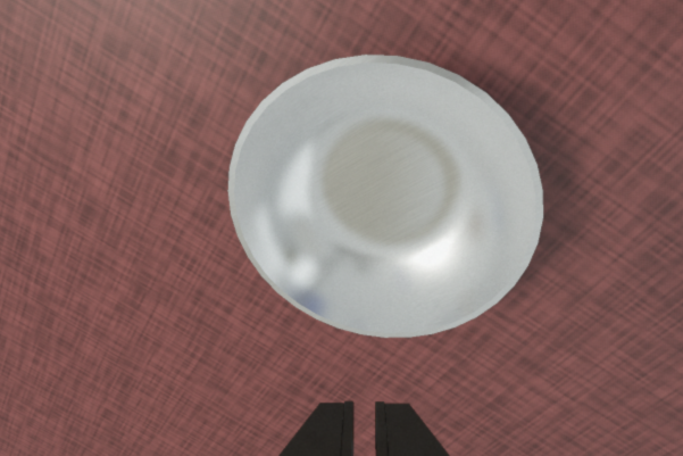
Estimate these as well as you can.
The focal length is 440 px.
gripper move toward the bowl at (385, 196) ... right: 1.1 cm / up: 2.7 cm / forward: 14.3 cm
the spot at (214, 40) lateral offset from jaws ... left: 7.4 cm
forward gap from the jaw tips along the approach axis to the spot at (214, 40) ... 13.7 cm
